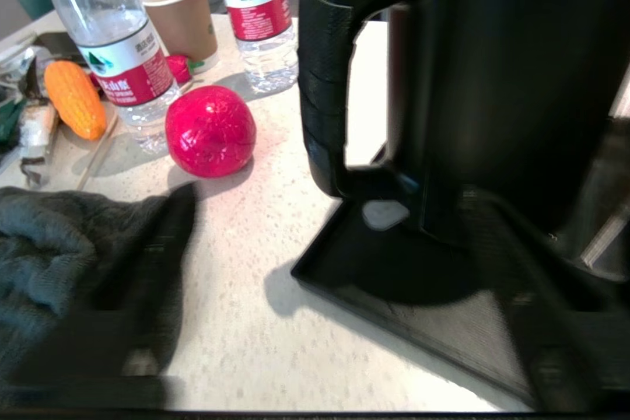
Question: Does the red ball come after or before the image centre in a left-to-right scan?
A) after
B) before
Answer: B

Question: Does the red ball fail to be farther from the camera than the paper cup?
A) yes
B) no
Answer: A

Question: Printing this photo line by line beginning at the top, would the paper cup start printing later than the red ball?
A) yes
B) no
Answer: B

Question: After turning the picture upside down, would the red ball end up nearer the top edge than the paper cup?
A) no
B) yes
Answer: B

